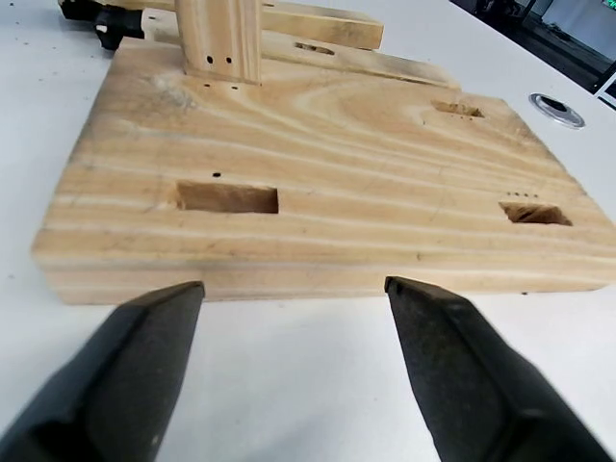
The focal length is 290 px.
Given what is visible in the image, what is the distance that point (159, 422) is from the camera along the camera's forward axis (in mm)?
70

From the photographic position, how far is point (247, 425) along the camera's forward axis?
0.103m

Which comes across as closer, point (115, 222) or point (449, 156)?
point (115, 222)

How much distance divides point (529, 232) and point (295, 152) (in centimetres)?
12.2

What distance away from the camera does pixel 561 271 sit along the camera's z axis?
14.8 cm

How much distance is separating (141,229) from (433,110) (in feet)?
0.634

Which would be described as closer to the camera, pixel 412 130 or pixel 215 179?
pixel 215 179

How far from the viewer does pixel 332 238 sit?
4.58 inches

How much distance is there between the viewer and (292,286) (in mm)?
124

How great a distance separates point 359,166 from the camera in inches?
5.72

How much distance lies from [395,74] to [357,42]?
0.250 feet

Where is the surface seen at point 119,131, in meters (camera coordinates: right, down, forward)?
(-0.078, -0.051, 0.124)

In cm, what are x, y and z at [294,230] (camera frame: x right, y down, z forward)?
(-0.4, -0.8, 11.4)

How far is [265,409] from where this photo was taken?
0.107 metres

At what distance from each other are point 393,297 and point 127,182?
0.345ft

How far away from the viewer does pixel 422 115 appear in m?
0.189

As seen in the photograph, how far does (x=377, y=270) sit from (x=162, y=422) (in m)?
0.089

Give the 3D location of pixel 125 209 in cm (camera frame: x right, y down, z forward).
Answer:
(-6.4, -1.5, 10.4)

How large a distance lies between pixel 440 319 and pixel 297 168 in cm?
9.2

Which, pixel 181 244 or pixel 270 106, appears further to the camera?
pixel 270 106

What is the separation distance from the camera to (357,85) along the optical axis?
193mm
